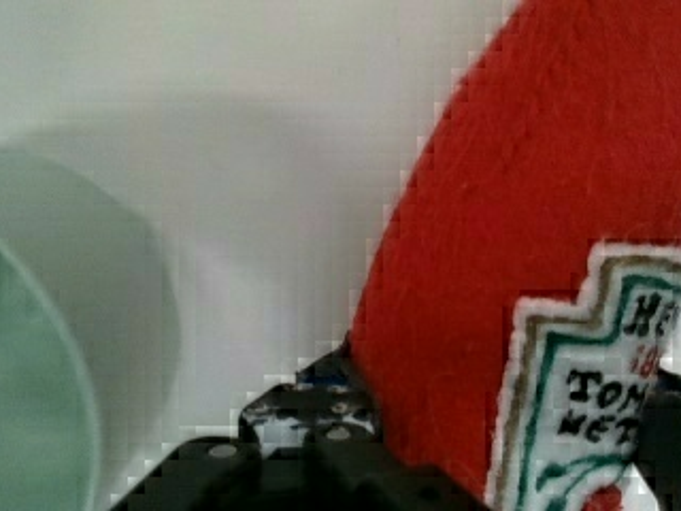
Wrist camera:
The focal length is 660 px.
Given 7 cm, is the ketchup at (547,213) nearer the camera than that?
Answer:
no
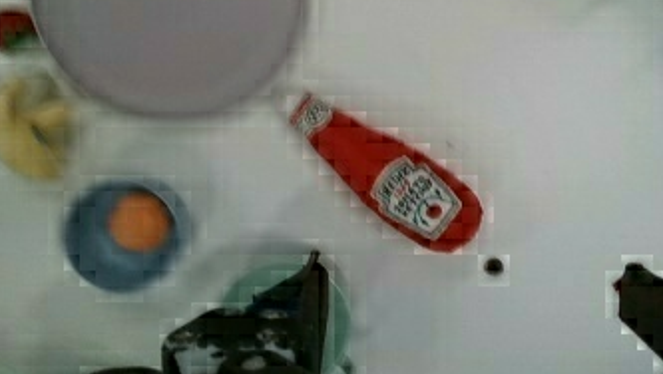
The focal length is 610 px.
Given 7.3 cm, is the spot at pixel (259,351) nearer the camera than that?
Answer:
no
